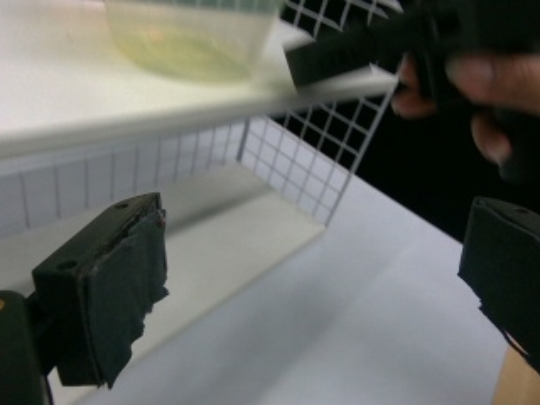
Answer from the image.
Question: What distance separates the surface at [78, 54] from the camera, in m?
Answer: 0.170 metres

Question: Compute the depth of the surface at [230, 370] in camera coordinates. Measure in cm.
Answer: 28.3 centimetres

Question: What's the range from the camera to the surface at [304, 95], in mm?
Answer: 225 millimetres

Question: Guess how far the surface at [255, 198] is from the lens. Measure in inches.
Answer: 17.3 inches

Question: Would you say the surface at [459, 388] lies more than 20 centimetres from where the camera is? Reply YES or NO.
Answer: YES

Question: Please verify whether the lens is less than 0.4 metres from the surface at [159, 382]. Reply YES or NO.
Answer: YES

